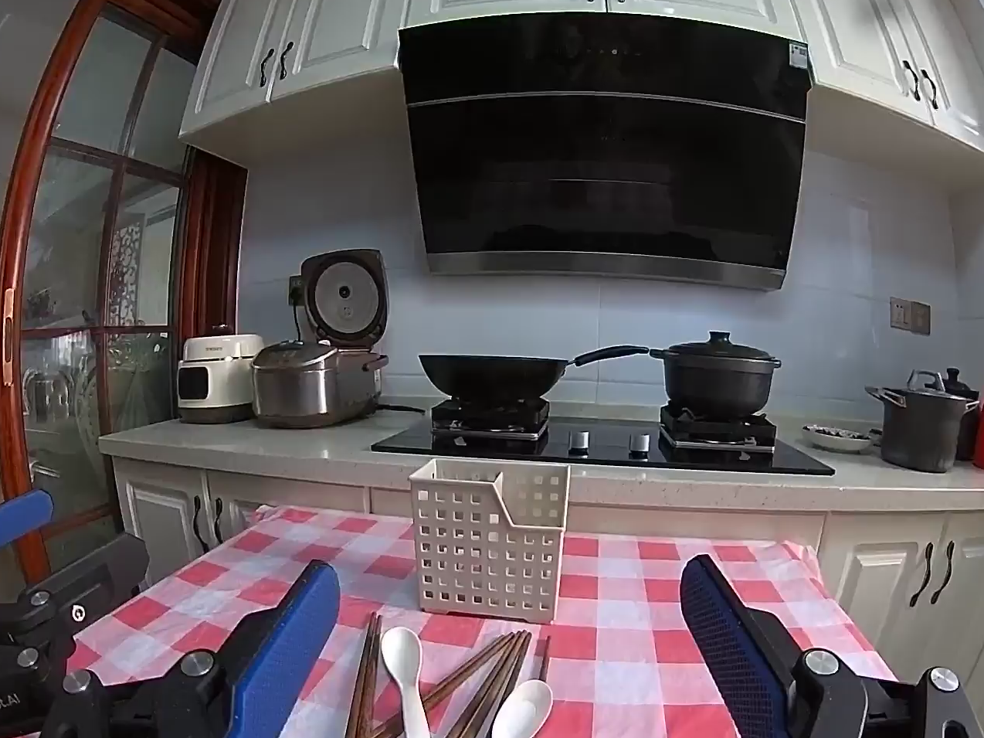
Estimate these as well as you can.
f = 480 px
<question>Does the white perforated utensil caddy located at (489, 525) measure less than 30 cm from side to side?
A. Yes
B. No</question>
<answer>A. Yes</answer>
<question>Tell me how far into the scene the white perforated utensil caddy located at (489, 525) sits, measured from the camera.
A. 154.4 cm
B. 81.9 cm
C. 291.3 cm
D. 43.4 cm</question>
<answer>D. 43.4 cm</answer>
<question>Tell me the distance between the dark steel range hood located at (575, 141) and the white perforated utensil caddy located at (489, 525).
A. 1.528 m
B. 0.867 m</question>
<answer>B. 0.867 m</answer>
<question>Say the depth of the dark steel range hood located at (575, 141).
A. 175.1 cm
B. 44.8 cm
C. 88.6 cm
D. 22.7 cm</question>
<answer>C. 88.6 cm</answer>
